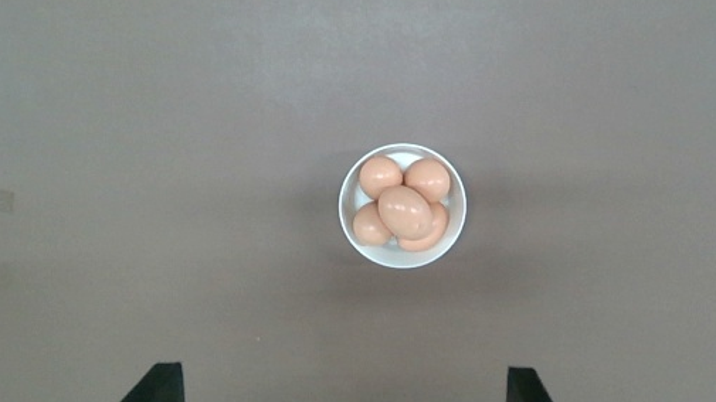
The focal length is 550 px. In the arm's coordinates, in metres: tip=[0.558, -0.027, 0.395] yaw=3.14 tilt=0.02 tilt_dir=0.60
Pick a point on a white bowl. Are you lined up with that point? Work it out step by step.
White bowl: pixel (390, 255)
Going straight down, the gripper lands at: (376, 196)
Gap right in the picture ≈ 0.012 m
Gap up in the picture ≈ -0.059 m
Picture right, in the arm's axes = (cos(yaw), sin(yaw)) = (cos(3.14), sin(3.14)) = (-1.000, 0.002)
Picture up, in the arm's axes = (-sin(yaw), cos(yaw)) = (-0.002, -1.000)
Move = gap right × picture right + gap up × picture up = 0.012 × (-1.000, 0.002) + (-0.059) × (-0.002, -1.000) = (-0.012, 0.059) m
New position = tip + move = (0.558, -0.027) + (-0.012, 0.059) = (0.546, 0.032) m
Distance to move = √((-0.012)² + 0.059²) = 0.060 m
Lined up (within 0.02 m)? 0.060 ≥ 0.02, so no
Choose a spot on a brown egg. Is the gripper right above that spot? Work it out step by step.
Brown egg: pixel (406, 213)
Going straight down, the gripper lands at: (376, 196)
Gap right in the picture ≈ 0.027 m
Gap up in the picture ≈ -0.011 m
Picture right, in the arm's axes = (cos(yaw), sin(yaw)) = (cos(3.14), sin(3.14)) = (-1.000, 0.002)
Picture up, in the arm's axes = (-sin(yaw), cos(yaw)) = (-0.002, -1.000)
Move = gap right × picture right + gap up × picture up = 0.027 × (-1.000, 0.002) + (-0.011) × (-0.002, -1.000) = (-0.027, 0.011) m
New position = tip + move = (0.558, -0.027) + (-0.027, 0.011) = (0.531, -0.016) m
Distance to move = √((-0.027)² + 0.011²) = 0.029 m
Lined up (within 0.02 m)? 0.029 ≥ 0.02, so no
